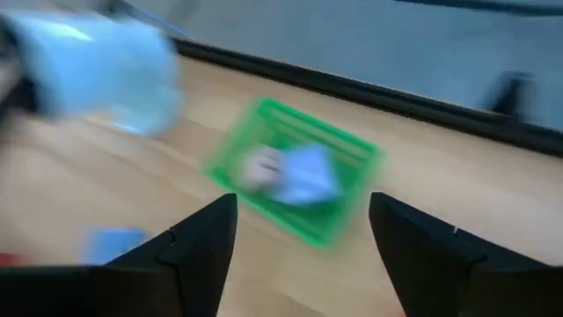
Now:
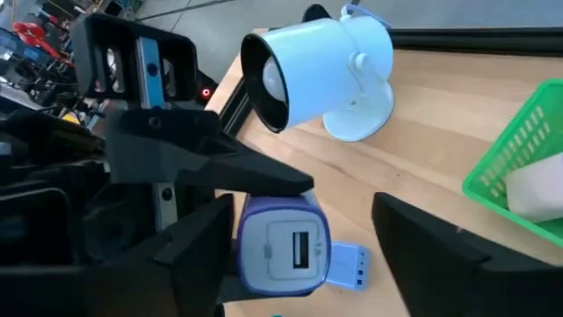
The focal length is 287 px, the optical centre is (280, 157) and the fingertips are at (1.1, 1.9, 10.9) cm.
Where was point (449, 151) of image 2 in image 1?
[213, 145]
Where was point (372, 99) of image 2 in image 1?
[155, 98]
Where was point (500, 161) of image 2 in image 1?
[228, 149]
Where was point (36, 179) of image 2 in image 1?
out of view
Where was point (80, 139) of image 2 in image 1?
out of view
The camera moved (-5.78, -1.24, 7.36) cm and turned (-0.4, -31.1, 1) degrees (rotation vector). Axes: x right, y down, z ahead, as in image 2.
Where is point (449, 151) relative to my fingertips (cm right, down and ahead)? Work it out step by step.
Match in image 1: (213, 145)
Lens distortion: small
With the camera's turn undone = (213, 145) rotated by (0.4, 31.1, -1) degrees = (373, 142)
Disparity in x = 373 - 449 = -76 px
Pixels from centre = 373 - 280 = 93 px
Depth = (focal length * move right - pixels from centre * move ahead) / disparity = (287 * (-5.78) - 93 * 7.36) / (-76) = (-1658.86 - 684.48) / (-76) = -2343.34 / (-76) = 30.8 cm
Right of the camera: about 18.4 cm
Down from the camera: about -0.6 cm
From the fingertips = (right, down, depth) - fingertips = (18.4, -0.6, 30.8) - (1.1, 1.9, 10.9) = (17.3, -2.5, 19.9) cm
Would closing now pinch that exact spot? no
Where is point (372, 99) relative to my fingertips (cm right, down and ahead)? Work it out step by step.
Match in image 1: (155, 98)
Lens distortion: small
With the camera's turn undone = (155, 98) rotated by (0.4, 31.1, -1) degrees = (317, 101)
Disparity in x = 317 - 372 = -55 px
Pixels from centre = 317 - 280 = 37 px
Depth = (focal length * move right - pixels from centre * move ahead) / disparity = (287 * (-5.78) - 37 * 7.36) / (-55) = (-1658.86 - 272.32) / (-55) = -1931.18 / (-55) = 35.1 cm
Right of the camera = (x - centre x) * depth / focal length = (372 - 280) * 35.1 / 287 = 11.3 cm
Down from the camera = (y - centre y) * depth / focal length = (99 - 157) * 35.1 / 287 = -7.1 cm
From the fingertips = (right, down, depth) - fingertips = (11.3, -7.1, 35.1) - (1.1, 1.9, 10.9) = (10.2, -9.0, 24.2) cm
Would closing now pinch that exact spot? no
